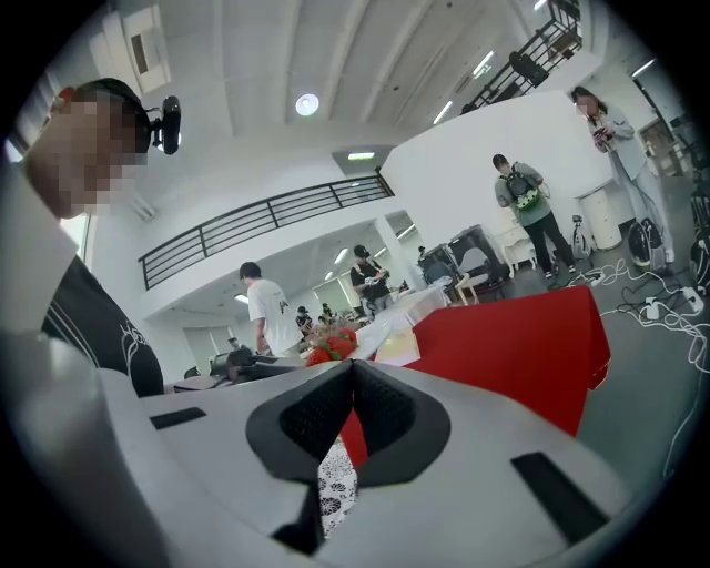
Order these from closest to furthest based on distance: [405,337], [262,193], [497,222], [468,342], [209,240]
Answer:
[468,342] < [405,337] < [497,222] < [209,240] < [262,193]

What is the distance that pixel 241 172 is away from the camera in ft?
9.679

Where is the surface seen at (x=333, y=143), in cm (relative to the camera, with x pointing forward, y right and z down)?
(387.4, -60.6, -376.2)

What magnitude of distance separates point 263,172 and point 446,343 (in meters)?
4.407

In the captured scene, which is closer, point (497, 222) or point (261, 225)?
point (497, 222)

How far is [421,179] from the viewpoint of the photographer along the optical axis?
3.125 m

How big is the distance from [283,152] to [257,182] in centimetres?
110.3

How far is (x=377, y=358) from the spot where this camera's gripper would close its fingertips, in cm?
50.6

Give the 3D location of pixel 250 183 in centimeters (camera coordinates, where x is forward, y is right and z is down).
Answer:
(299.3, -227.4, -208.2)

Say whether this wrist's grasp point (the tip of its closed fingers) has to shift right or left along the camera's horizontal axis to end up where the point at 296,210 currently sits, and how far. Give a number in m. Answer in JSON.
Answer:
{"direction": "left", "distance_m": 1.208}

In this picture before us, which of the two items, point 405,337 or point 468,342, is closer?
point 468,342

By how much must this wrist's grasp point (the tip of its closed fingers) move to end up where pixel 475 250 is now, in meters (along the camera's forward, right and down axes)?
(1.835, 1.603, -0.447)

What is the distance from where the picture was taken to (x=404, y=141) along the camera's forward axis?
15.938ft

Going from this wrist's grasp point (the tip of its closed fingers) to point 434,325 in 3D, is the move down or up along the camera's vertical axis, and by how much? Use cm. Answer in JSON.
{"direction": "down", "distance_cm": 14.5}

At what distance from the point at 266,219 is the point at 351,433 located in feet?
11.636

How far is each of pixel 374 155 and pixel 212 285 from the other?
6.216m

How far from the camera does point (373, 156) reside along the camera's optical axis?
5255mm

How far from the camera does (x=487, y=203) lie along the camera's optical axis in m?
2.189

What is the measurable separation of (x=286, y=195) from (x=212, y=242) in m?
1.745

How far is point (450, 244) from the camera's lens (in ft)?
8.255

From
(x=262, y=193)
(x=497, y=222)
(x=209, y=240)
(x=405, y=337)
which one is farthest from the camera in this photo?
(x=262, y=193)

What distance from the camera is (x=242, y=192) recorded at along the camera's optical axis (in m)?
2.911

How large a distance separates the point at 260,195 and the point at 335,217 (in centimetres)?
169.2

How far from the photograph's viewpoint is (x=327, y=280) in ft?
20.379

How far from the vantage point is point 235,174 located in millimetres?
2902

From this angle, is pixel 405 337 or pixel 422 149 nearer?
pixel 405 337

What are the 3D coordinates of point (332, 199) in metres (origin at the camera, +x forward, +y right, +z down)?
(3.563, -0.521, -1.823)
